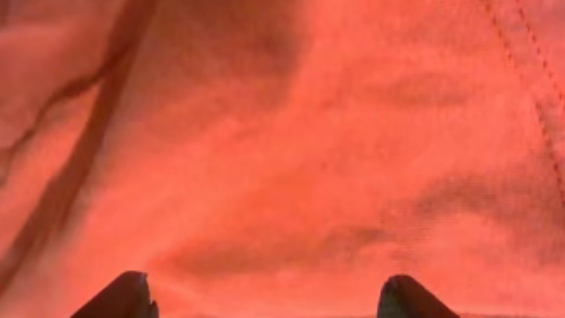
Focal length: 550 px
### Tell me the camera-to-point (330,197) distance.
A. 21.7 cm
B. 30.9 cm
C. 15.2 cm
C.

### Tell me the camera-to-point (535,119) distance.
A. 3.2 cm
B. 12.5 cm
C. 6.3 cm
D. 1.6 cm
B.

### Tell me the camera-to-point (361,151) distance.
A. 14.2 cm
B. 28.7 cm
A.

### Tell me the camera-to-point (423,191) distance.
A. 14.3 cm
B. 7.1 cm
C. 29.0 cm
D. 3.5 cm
A.

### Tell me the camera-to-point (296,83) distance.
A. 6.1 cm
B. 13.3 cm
B.

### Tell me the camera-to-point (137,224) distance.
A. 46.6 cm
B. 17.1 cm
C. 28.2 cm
B.

